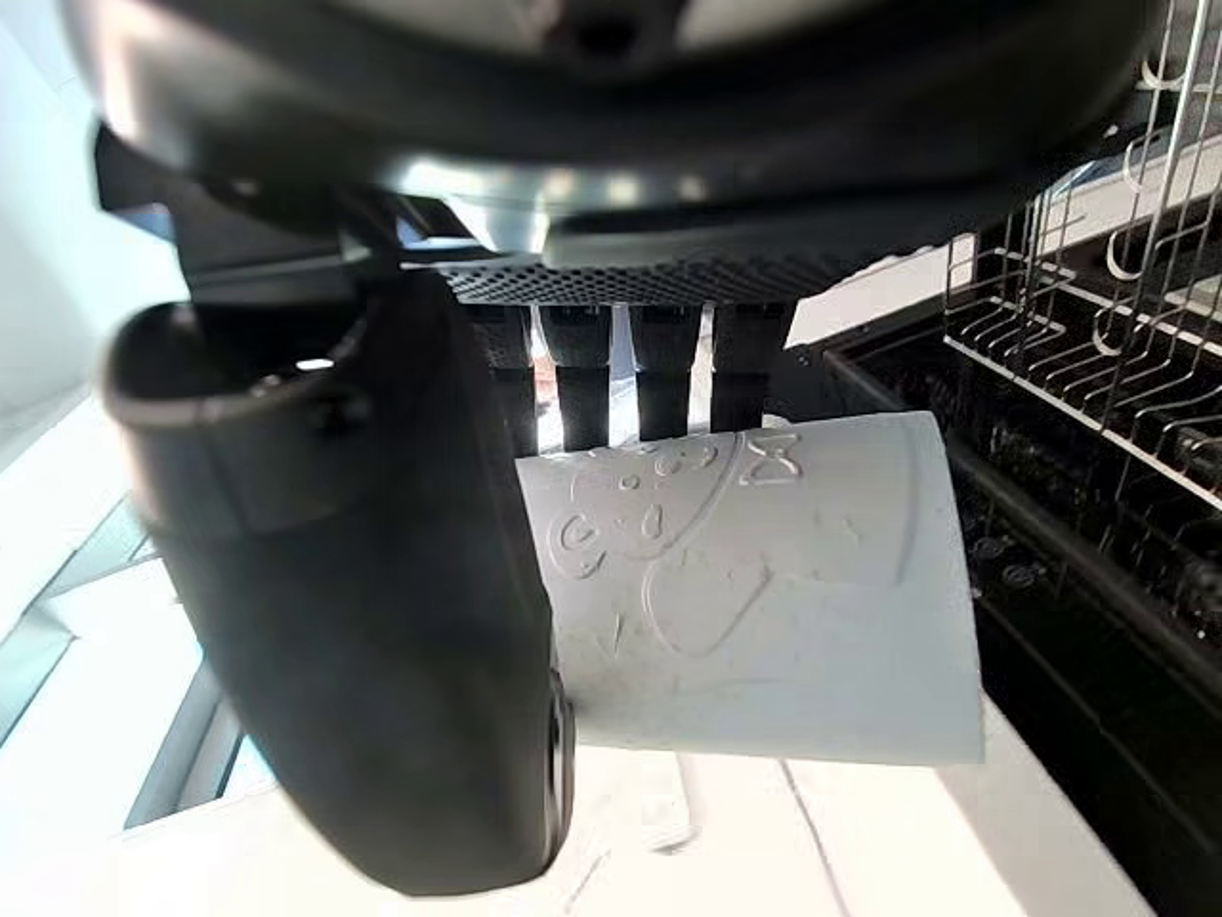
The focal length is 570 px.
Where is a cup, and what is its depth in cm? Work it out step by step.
Location: (762, 595)
Edges: (736, 434), (768, 755)
Size in the image = sqrt((768 - 736)^2 + (755 - 434)^2) = 323 px
Real size ≈ 6.0 cm
Distance = focal length * real size / size in the image = 570 * 6.0 / 323 = 10.6 cm
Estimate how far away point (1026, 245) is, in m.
0.521
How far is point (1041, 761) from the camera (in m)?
0.250
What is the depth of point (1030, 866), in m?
0.201
